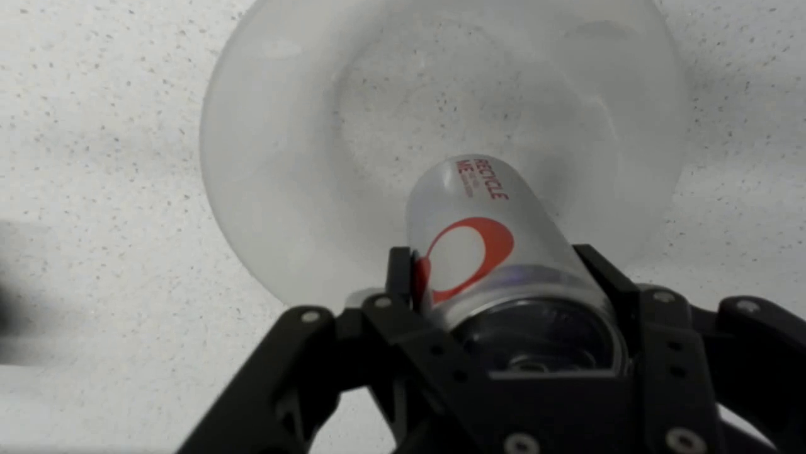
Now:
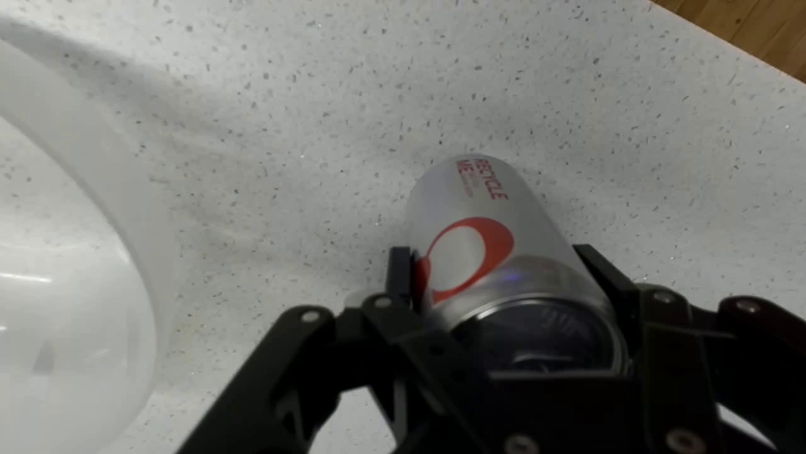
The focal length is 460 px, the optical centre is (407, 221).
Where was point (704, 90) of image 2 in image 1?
out of view
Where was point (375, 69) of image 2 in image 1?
out of view
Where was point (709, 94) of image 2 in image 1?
out of view
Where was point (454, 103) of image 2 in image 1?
out of view
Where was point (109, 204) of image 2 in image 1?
[673, 57]
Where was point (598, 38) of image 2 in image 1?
out of view
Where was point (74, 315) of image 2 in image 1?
hidden
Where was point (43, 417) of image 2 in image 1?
hidden
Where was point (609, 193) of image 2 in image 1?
out of view
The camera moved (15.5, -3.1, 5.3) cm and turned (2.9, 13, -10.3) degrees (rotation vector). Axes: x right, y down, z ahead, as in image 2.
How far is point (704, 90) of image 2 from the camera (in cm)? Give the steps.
Same point in image 1: out of view, so can't triangulate
Depth by eye ≈ 23.5 cm
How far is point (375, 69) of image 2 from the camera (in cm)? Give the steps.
Same point in image 1: out of view, so can't triangulate
Depth by eye ≈ 21.0 cm
